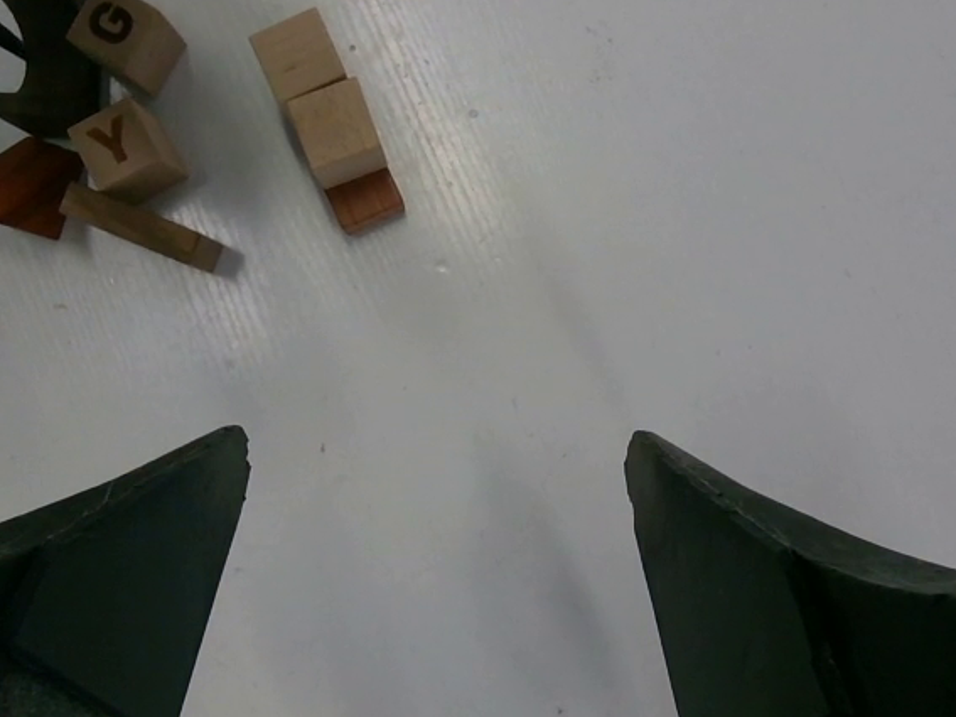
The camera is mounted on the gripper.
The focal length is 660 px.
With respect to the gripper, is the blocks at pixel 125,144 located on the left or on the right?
Left.
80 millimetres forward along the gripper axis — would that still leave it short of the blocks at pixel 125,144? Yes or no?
Yes.
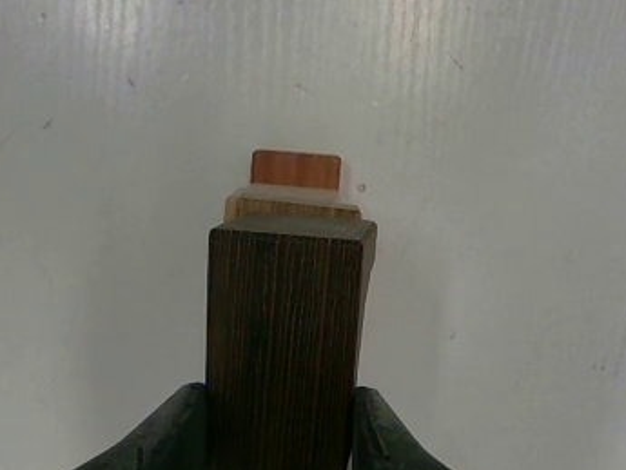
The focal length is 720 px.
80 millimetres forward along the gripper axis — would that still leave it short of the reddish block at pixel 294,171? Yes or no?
Yes.
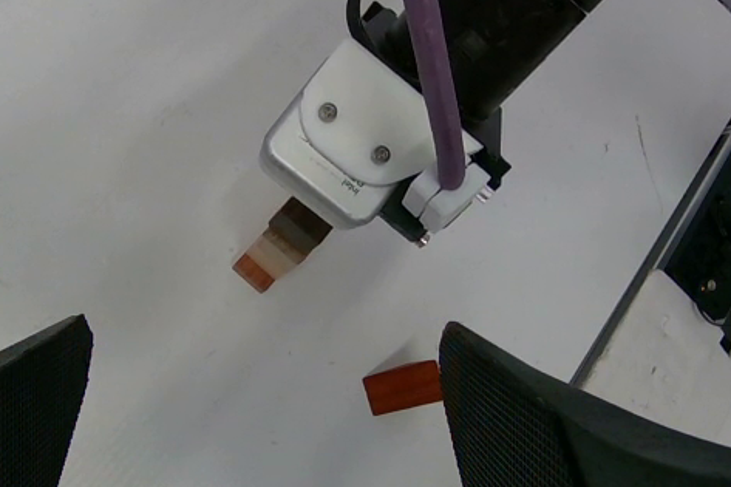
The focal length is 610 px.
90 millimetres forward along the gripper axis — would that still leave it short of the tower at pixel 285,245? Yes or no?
Yes.
